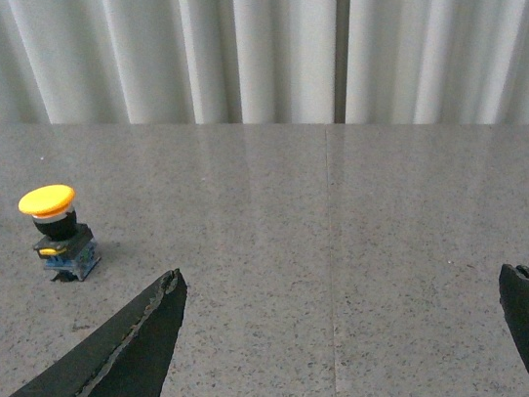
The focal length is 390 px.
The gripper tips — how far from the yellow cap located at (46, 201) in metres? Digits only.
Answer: 0.284
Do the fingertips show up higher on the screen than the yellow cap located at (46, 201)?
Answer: no
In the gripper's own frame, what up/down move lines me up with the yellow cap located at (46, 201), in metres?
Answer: 0.086 down
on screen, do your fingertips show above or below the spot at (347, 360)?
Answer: above
